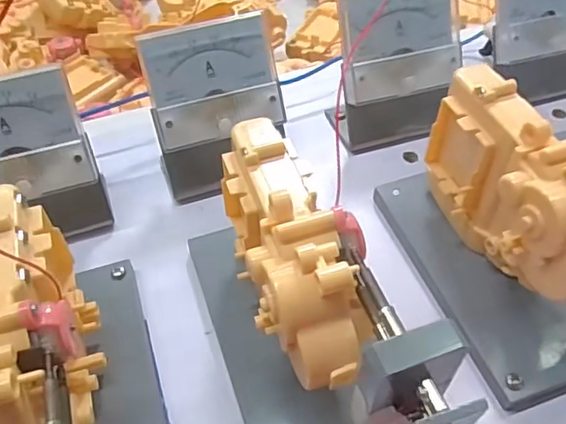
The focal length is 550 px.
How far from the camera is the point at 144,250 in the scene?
27.5cm

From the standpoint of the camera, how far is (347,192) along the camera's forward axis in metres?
0.300

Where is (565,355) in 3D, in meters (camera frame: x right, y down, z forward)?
(0.115, 0.058, 0.227)

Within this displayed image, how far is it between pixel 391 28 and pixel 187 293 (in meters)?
0.172

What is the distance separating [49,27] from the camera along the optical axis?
0.476 meters

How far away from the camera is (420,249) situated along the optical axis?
10.27 inches

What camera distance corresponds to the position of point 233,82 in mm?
275

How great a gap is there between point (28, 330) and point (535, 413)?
19.0cm

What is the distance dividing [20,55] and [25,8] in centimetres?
7.8

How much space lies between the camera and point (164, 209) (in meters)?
0.291

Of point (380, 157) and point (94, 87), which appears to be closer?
point (380, 157)

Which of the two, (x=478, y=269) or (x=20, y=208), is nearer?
(x=20, y=208)

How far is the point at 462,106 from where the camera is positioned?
0.764ft

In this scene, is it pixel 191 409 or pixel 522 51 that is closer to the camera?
pixel 191 409

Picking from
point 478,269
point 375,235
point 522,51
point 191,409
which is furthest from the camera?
point 522,51

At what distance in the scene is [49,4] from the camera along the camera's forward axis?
44.4cm

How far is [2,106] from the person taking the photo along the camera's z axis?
24.3 cm

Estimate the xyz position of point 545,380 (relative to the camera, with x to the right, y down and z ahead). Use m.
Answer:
(0.105, 0.068, 0.224)

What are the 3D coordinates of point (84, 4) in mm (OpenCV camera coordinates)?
(-161, -169, 450)

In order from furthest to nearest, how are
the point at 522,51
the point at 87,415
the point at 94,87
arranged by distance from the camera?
the point at 94,87
the point at 522,51
the point at 87,415

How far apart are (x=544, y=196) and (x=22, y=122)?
217mm

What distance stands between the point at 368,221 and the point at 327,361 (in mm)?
121
